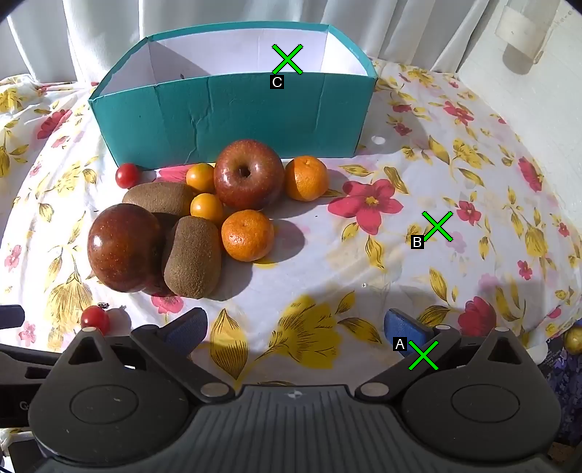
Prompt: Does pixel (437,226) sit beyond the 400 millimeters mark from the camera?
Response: no

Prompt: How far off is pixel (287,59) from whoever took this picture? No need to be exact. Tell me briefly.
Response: Approximately 360 millimeters.

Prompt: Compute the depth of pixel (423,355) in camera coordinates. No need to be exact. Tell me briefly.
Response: Estimated at 65 millimeters.

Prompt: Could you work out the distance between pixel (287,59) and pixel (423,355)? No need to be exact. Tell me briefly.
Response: Looks like 442 millimeters.

